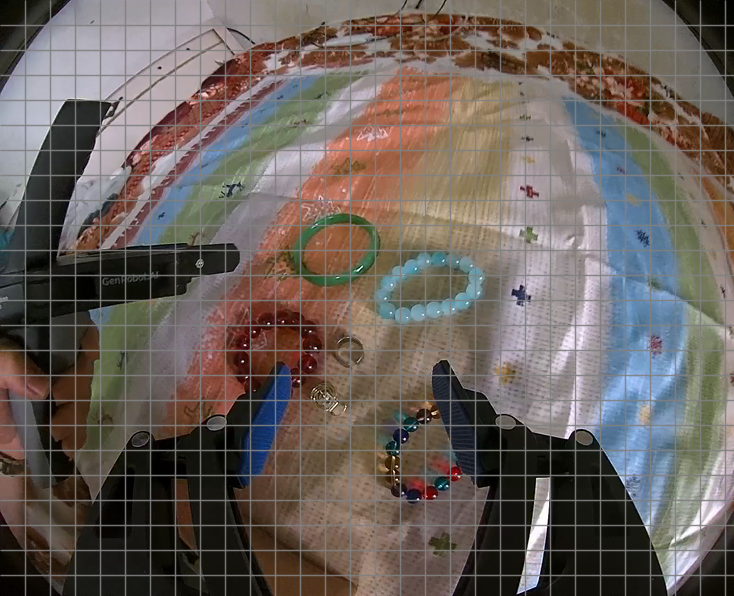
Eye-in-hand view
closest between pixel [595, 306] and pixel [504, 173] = pixel [595, 306]
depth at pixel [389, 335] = 19.2 centimetres
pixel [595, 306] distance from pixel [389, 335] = 16.4 centimetres
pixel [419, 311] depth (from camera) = 19.3 centimetres
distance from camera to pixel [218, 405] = 18.6 centimetres
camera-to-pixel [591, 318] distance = 16.3 centimetres
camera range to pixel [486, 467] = 6.1 centimetres
